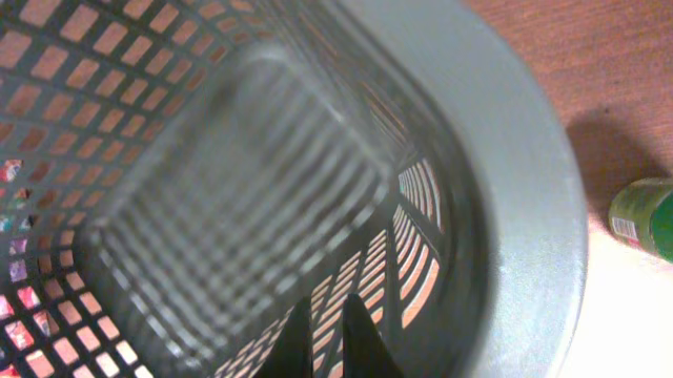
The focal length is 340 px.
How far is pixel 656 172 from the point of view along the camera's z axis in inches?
11.63

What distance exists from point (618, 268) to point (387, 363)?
1.156 feet

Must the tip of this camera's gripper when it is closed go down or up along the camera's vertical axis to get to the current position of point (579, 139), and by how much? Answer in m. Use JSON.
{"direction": "up", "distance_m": 0.080}

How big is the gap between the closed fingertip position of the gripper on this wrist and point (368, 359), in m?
0.03

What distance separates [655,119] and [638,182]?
5.7 cm

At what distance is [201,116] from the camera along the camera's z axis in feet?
1.24

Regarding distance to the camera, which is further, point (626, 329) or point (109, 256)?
point (109, 256)

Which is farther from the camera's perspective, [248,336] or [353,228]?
[248,336]

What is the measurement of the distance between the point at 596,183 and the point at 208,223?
400 mm

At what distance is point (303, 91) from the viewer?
0.36 metres

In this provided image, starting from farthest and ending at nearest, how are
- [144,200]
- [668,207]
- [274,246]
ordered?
[144,200]
[274,246]
[668,207]

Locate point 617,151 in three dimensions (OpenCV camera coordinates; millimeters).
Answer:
(253, -33, 301)

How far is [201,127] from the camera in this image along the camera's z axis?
0.38 metres

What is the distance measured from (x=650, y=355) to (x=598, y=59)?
0.27m

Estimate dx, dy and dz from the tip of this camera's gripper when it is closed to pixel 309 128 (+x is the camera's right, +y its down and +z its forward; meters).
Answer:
(-0.026, -0.099, 0.275)

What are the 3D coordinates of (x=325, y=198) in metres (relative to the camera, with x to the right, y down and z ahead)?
(-0.009, 0.012, 0.372)

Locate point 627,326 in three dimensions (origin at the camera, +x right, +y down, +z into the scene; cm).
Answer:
(26.8, 12.6, 30.8)

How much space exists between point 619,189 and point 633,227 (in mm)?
50

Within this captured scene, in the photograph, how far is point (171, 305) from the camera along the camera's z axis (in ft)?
1.38

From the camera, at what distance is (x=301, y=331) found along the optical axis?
73 millimetres

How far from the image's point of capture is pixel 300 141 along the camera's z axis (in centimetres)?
37.4

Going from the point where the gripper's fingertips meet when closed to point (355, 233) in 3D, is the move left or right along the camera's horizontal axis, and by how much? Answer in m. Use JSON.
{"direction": "right", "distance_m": 0.024}

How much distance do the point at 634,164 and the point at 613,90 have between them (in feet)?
0.22

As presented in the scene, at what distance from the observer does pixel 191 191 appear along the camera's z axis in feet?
1.32

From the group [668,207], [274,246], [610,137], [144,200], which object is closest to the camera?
[668,207]

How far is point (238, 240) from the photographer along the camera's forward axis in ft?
1.30

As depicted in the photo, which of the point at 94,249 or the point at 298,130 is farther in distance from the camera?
the point at 94,249
